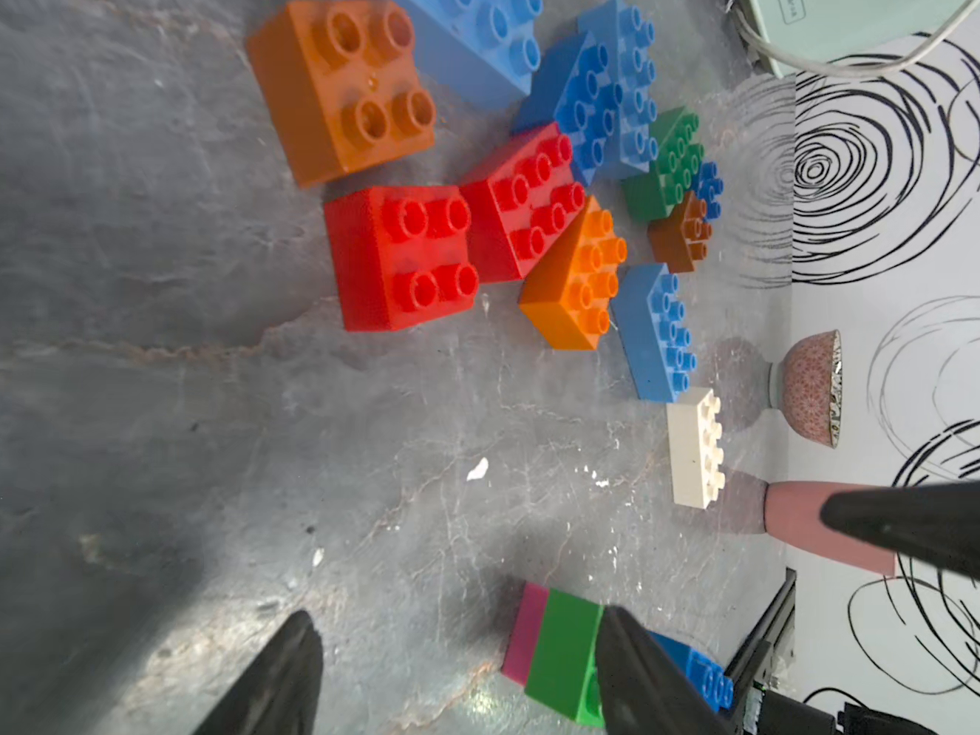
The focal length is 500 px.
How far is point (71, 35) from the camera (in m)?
0.087
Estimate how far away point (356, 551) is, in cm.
13.3
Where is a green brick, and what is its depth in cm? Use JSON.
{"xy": [562, 685], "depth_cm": 16.2}
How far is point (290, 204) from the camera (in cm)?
11.8
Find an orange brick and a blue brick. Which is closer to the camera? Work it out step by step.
Orange brick: pixel (350, 103), depth ≈ 10.8 cm
Blue brick: pixel (646, 309), depth ≈ 24.1 cm
Depths: 10.8 < 24.1
Closer: orange brick
